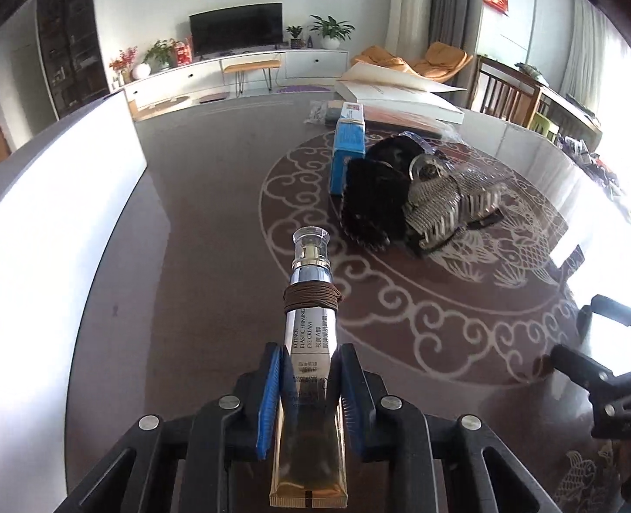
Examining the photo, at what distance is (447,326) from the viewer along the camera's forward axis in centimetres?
13.8

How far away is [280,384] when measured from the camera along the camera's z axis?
93 mm

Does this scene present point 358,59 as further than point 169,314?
Yes

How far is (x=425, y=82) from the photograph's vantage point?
406mm

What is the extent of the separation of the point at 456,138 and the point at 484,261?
0.840ft

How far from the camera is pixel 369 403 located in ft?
0.24

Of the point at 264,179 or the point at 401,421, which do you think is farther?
the point at 264,179

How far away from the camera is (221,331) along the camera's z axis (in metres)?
0.13

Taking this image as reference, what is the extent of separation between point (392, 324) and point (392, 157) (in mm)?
120

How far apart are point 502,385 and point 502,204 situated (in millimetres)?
193

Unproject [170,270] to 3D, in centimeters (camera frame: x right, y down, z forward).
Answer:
(-9.6, 0.7, 16.0)

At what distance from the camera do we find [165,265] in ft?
0.53

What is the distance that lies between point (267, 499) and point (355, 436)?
0.06 metres

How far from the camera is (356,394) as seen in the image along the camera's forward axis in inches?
3.01

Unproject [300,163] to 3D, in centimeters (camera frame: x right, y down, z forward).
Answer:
(-1.3, -8.9, 24.6)

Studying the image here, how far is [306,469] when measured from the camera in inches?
2.76

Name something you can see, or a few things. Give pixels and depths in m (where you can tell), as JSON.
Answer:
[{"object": "white open box wall", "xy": [39, 226]}, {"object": "black pouch", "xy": [374, 200], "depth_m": 0.148}, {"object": "dark round table", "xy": [209, 208], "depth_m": 0.200}, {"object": "gold eye cream tube", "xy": [311, 344], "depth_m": 0.101}, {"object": "blue box", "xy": [348, 147], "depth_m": 0.173}]

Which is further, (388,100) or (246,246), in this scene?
(388,100)
